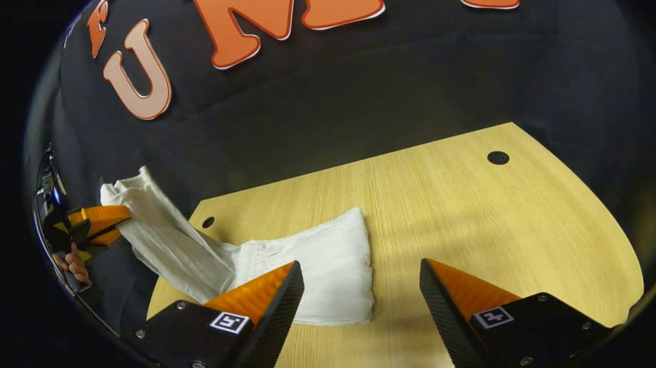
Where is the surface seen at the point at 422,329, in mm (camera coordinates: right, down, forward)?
(125, 244, 243)

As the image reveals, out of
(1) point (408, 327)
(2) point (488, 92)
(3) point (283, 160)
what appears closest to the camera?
(1) point (408, 327)

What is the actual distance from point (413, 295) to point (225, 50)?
1.989 feet

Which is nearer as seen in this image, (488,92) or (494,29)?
(494,29)

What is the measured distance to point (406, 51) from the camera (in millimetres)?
353

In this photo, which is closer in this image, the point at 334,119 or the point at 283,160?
the point at 334,119

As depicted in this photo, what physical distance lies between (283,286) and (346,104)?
1.440ft

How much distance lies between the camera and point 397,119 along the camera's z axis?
0.493 metres

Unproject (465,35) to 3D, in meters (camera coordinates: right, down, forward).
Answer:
(0.267, -0.335, 0.300)

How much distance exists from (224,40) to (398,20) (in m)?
0.343

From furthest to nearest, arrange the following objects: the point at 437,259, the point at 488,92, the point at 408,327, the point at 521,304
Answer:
1. the point at 488,92
2. the point at 437,259
3. the point at 408,327
4. the point at 521,304

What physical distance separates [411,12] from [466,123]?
13.59 inches

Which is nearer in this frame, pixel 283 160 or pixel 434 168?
pixel 434 168

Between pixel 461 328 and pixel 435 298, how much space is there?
41mm

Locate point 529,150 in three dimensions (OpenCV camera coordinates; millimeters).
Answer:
(471, -81, 375)

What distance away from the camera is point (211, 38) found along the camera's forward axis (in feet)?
1.076

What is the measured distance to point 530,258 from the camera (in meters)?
0.234

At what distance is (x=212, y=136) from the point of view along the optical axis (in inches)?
21.41

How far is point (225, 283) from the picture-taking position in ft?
1.306

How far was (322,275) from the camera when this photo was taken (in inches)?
13.30

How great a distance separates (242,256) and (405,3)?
655 mm

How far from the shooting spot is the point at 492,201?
1.140ft

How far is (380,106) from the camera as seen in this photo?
46.7cm
